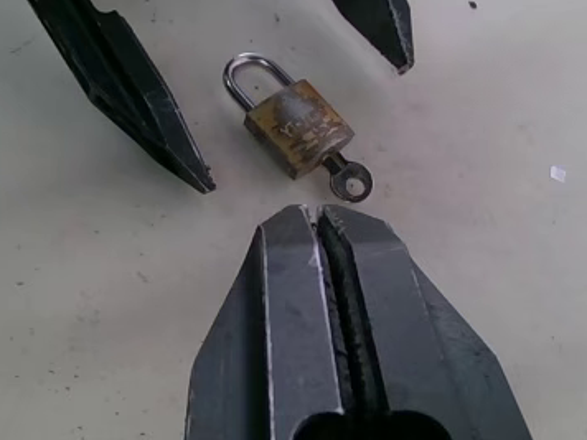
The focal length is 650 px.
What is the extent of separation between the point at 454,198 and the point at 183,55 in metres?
0.096

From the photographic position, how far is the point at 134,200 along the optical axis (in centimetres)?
18.1

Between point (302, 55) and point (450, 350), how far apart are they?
0.163 metres

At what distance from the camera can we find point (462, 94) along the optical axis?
22.5 cm

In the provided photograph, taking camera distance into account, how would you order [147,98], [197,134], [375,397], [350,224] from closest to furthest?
[375,397] → [350,224] → [147,98] → [197,134]

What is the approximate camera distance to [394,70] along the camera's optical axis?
222 mm

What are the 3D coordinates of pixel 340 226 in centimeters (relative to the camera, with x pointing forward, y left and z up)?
(8.4, -0.6, -0.1)

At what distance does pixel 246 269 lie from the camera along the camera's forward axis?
0.078m

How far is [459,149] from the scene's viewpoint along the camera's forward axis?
0.706ft

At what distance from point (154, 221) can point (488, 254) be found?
0.100 meters

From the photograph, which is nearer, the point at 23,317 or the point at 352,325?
the point at 352,325

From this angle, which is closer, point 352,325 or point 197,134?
point 352,325

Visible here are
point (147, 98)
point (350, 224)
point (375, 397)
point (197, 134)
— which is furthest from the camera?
point (197, 134)

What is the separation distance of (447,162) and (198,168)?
0.087 meters

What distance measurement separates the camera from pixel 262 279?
7.5 cm

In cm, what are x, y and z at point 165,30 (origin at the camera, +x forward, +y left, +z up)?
(20.6, 4.1, 6.1)

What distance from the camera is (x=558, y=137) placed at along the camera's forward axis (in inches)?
8.94

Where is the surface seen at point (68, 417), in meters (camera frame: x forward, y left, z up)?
(0.154, 0.054, -0.048)

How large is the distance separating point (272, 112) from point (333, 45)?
0.045 metres

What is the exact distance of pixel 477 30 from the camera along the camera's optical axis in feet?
0.784

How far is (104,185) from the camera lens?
180mm

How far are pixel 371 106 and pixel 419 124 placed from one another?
0.055 feet
